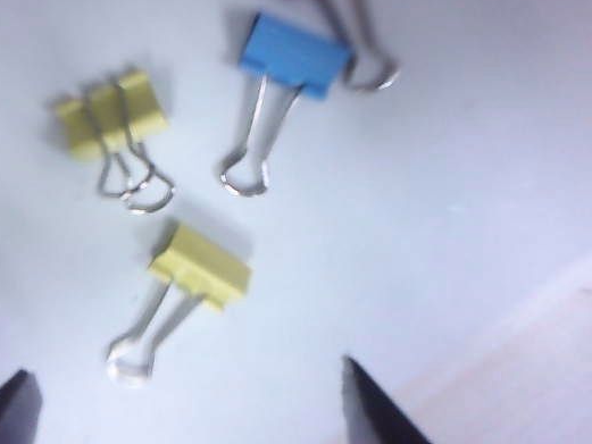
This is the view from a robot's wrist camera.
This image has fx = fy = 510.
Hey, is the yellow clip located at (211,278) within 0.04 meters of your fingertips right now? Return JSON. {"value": false}
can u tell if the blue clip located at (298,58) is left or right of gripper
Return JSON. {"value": "right"}
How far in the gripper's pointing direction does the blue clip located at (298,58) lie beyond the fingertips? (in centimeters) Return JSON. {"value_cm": 6.6}
